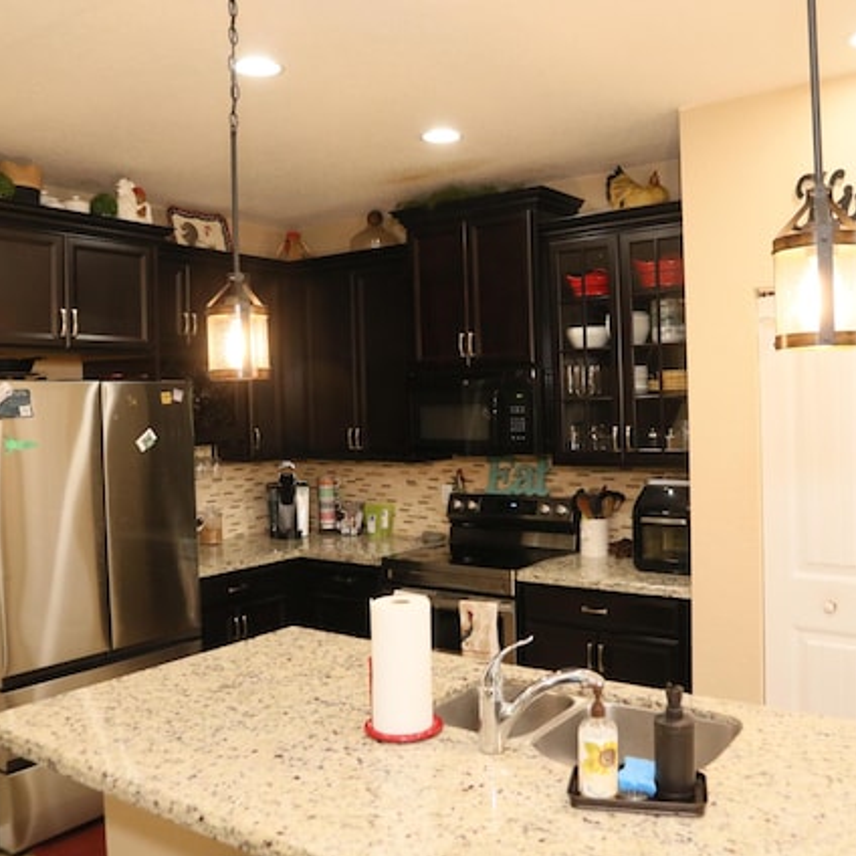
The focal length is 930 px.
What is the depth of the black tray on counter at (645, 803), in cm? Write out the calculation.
Edge pixels: (566, 789), (708, 795)
Real size ≈ 24.1 cm
Apparent size = sqrt((708 - 566)^2 + (795 - 789)^2) = 142 px
Depth = focal length * real size / apparent size = 930 * 24.1 / 142 = 157.8 cm
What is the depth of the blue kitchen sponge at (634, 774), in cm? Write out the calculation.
Edge pixels: (636, 757), (636, 797)
Real size ≈ 7.2 cm
Apparent size = 797 - 757 = 40 px
Depth = focal length * real size / apparent size = 930 * 7.2 / 40 = 167.4 cm
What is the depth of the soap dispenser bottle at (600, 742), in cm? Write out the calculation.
Edge pixels: (598, 686), (597, 800)
Real size ≈ 19.8 cm
Apparent size = sqrt((598 - 597)^2 + (800 - 686)^2) = 114 px
Depth = focal length * real size / apparent size = 930 * 19.8 / 114 = 161.5 cm
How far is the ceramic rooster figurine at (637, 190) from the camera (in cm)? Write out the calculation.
Edge pixels: (604, 193), (669, 193)
Real size ≈ 26.6 cm
Apparent size = 669 - 604 = 65 px
Depth = focal length * real size / apparent size = 930 * 26.6 / 65 = 380.6 cm
